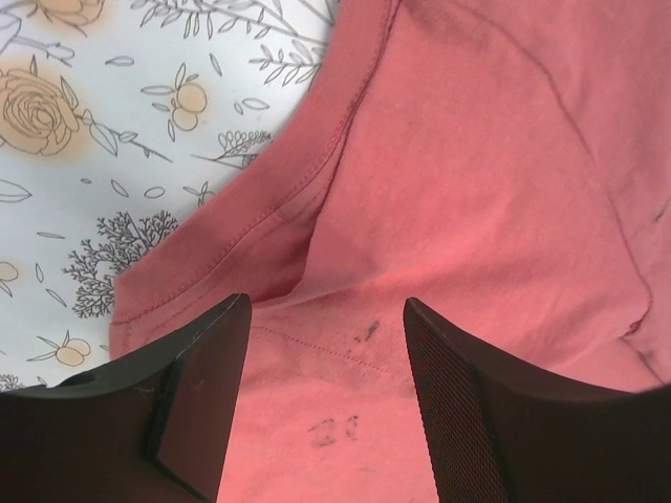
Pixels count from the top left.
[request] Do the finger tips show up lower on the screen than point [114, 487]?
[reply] No.
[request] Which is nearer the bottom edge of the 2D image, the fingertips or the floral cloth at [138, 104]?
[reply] The fingertips are nearer the bottom of the 2D image than the floral cloth at [138, 104].
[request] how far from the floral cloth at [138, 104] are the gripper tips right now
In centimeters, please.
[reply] It's 9.5 cm.
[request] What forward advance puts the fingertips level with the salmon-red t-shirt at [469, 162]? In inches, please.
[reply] Close to 2.3 in.
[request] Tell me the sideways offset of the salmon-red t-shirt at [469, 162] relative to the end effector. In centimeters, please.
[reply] Roughly 6.0 cm to the right for the salmon-red t-shirt at [469, 162].
